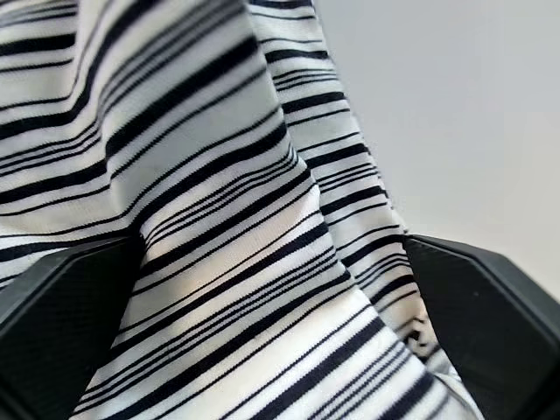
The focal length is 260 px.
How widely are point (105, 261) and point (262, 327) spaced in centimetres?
5.2

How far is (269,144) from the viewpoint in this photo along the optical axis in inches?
3.35

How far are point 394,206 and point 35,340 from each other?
0.376 ft

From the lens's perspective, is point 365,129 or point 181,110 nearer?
point 181,110

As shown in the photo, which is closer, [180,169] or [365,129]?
[180,169]

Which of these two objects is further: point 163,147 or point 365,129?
point 365,129

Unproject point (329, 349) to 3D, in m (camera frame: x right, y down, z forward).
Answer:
(0.017, 0.042, 0.089)

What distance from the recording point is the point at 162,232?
0.08m

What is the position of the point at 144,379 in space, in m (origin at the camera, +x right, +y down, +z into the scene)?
(-0.041, 0.047, 0.082)

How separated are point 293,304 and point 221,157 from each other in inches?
2.14

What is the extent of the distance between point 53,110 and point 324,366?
0.12 metres

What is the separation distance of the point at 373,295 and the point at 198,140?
0.258 ft

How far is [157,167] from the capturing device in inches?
3.07

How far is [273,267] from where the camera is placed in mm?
90

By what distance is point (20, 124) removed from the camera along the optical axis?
88mm

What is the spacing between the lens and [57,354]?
60 millimetres

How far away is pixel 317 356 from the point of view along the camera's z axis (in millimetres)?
89

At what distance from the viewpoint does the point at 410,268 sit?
85 millimetres

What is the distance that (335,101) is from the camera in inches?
3.90

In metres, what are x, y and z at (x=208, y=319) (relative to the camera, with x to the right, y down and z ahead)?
(-0.023, 0.030, 0.086)

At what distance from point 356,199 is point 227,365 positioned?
75 millimetres
